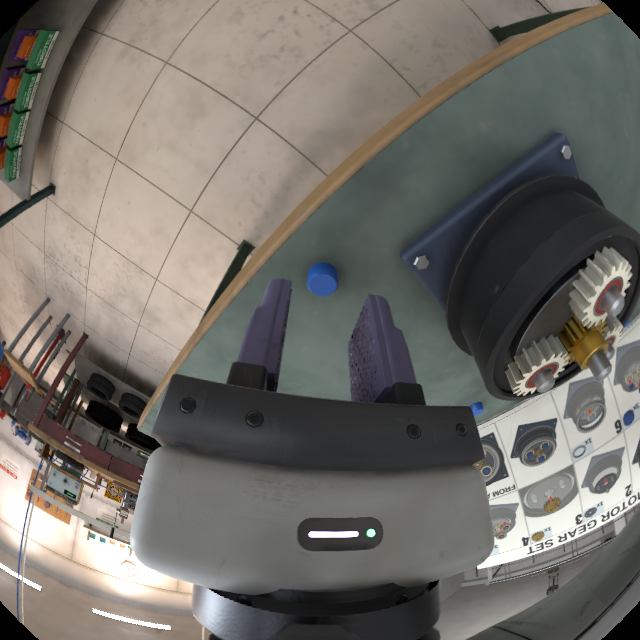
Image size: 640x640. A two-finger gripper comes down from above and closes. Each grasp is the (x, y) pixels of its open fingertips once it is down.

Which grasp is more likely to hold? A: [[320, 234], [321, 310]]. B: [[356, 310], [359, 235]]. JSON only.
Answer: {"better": "A", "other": "misses"}

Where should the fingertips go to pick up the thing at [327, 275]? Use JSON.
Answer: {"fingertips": [[289, 275], [355, 277]]}

